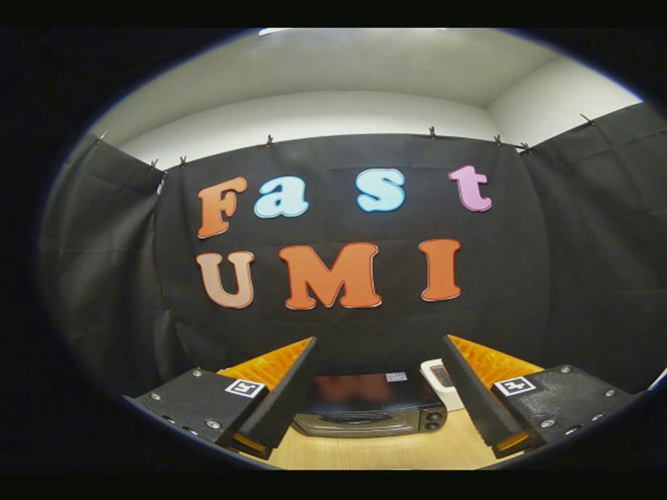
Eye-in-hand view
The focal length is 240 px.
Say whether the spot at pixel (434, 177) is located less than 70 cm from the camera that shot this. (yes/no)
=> no
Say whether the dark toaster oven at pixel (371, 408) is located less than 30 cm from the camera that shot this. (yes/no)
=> no
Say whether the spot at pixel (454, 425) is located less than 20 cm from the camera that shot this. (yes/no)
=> no
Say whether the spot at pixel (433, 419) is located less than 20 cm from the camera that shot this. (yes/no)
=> no
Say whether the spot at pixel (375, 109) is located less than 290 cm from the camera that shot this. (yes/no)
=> yes
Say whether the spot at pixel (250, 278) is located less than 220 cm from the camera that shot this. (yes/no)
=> yes
